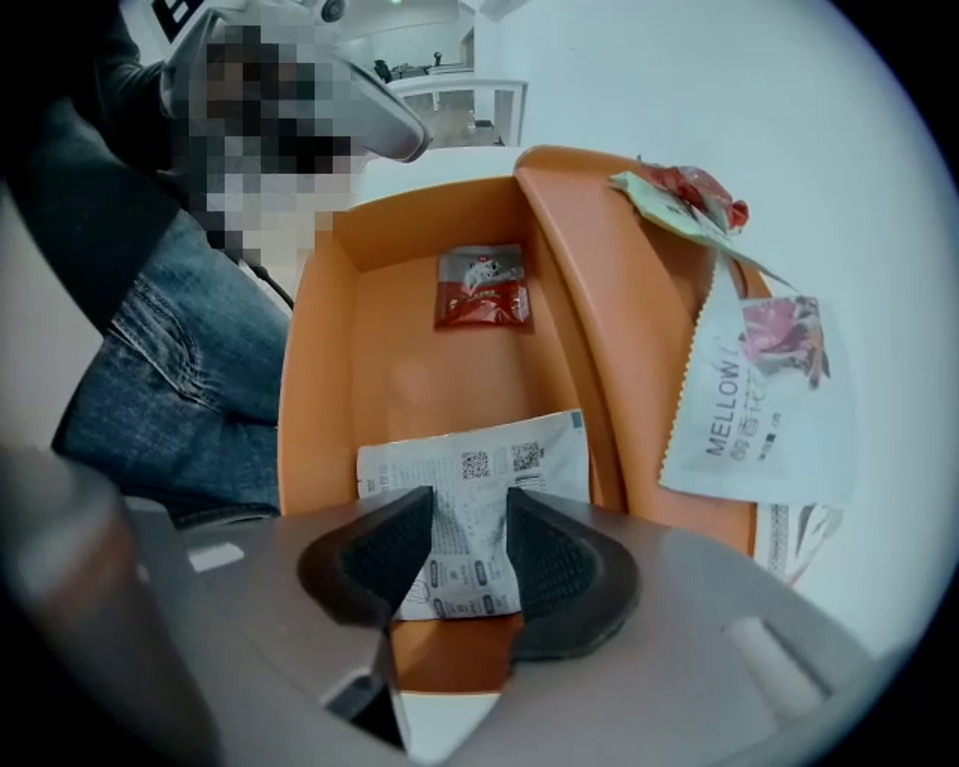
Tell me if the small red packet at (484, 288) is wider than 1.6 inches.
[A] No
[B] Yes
B

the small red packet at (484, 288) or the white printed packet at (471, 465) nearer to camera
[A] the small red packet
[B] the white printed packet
B

